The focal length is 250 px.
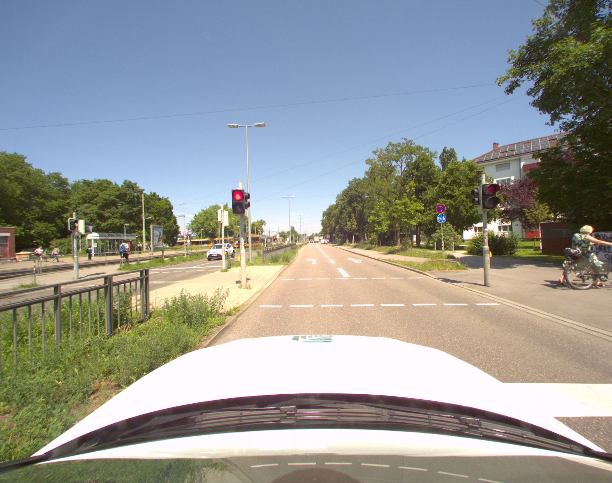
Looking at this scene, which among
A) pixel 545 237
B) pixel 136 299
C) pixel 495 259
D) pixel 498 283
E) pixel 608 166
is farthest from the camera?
pixel 545 237

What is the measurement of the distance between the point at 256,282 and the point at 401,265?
797cm

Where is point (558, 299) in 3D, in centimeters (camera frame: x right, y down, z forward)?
(577, 131, 573)

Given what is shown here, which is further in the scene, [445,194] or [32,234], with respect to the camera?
[32,234]

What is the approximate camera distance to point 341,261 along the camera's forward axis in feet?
57.9

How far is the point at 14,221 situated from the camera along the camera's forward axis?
52.0m

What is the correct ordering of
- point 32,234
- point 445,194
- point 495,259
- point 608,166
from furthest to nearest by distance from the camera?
point 32,234 > point 445,194 > point 495,259 > point 608,166

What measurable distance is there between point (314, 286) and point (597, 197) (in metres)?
12.4

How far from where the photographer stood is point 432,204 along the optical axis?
33467 millimetres

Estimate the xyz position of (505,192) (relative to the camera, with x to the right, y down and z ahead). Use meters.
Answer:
(23.74, -5.79, 29.83)

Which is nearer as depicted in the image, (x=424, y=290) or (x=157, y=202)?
(x=424, y=290)

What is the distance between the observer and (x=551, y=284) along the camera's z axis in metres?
7.06

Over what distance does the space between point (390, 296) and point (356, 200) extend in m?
54.1

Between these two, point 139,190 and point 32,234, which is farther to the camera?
point 32,234

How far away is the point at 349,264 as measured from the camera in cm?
1534

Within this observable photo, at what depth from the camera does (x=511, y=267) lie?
10653mm

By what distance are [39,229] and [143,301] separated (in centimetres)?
8031

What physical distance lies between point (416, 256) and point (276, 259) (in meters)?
10.1

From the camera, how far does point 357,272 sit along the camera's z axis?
1148 cm

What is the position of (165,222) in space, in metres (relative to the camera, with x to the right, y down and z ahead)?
(-35.65, -4.70, 65.25)

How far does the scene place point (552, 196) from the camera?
1325cm

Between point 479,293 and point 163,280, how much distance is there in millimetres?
11810

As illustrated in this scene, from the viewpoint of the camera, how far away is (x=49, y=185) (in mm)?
64859
